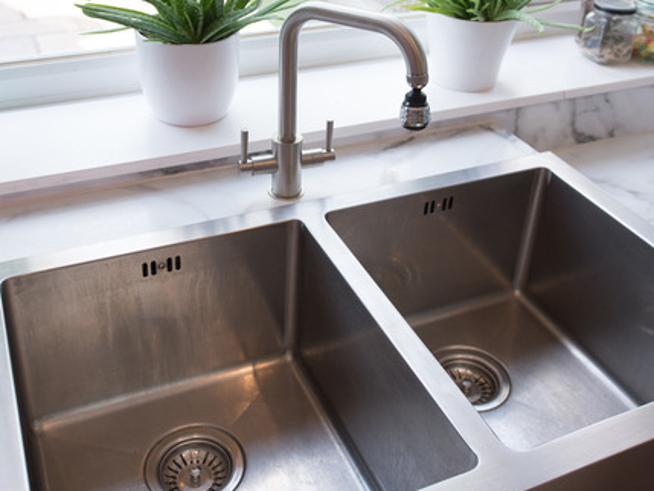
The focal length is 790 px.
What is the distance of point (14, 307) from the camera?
0.97 meters

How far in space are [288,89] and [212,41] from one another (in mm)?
165

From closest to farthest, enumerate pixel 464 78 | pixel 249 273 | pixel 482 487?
pixel 482 487 → pixel 249 273 → pixel 464 78

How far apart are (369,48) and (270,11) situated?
394mm

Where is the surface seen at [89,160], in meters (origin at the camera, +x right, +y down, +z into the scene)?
(-0.34, -0.12, 1.12)

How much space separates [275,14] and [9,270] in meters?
0.51

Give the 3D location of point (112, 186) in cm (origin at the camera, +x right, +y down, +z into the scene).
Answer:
(-32, -9, 116)

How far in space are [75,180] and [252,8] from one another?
346mm

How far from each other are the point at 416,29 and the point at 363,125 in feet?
1.17

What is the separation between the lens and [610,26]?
1446 millimetres

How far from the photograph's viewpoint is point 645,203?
1.31 metres

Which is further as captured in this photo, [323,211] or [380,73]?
[380,73]

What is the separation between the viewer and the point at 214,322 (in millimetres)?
1112

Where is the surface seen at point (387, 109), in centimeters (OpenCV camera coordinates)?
(10, -23, 131)

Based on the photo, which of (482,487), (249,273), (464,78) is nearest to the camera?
(482,487)

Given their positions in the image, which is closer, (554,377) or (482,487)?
(482,487)

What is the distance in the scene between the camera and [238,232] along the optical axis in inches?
41.8

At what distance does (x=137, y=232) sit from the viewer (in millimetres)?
1073

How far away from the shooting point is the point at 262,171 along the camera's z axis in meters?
1.11

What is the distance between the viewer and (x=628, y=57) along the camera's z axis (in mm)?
1464

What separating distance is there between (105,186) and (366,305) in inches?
18.0

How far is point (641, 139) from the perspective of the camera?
152cm
